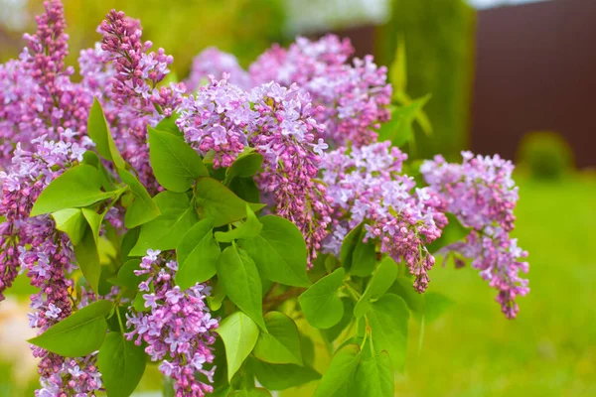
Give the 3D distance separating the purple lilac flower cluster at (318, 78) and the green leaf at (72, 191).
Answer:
About 27.9 centimeters.
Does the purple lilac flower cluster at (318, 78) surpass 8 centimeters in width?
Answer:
yep
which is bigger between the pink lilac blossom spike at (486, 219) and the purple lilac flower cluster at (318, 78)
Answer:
The purple lilac flower cluster.
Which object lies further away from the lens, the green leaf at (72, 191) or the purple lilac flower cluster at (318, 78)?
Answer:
My answer is the purple lilac flower cluster.
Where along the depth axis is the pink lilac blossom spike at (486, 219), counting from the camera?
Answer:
That's 80.2 centimeters.
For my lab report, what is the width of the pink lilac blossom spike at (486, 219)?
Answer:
Just about 7.0 centimeters.
